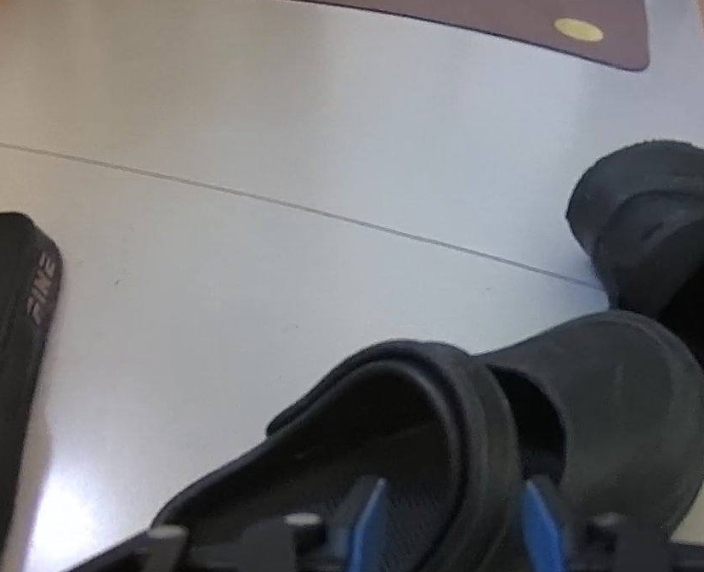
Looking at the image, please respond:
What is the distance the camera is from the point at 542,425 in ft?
0.752

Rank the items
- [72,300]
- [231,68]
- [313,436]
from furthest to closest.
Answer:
[231,68] → [72,300] → [313,436]

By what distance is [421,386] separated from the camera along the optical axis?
0.648ft

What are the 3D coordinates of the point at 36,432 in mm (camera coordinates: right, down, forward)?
(-175, 74, 306)

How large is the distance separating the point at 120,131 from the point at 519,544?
43.8 cm

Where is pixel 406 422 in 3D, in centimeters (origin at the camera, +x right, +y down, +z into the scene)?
(2.1, 5.4, 24.3)

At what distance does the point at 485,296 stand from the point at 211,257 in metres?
0.170

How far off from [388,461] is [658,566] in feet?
0.569

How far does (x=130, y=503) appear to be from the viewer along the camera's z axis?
0.282 m

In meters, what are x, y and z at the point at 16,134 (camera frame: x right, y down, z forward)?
(-0.301, -0.137, 0.491)

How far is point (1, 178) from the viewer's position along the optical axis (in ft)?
1.477

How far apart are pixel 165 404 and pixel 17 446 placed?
8.7cm

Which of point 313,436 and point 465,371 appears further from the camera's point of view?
point 313,436

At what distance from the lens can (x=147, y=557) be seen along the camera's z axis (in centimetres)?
8.6

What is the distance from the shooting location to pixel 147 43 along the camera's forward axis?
0.587 meters

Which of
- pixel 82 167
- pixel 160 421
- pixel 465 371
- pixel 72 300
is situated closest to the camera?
pixel 465 371

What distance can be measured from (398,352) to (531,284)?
194 mm

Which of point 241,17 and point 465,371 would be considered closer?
point 465,371

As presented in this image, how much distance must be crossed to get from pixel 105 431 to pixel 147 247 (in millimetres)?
131

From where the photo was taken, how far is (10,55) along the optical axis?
598mm

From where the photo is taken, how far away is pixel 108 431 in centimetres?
30.8

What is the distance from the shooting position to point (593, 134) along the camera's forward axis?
488 mm

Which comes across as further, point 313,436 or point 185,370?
point 185,370
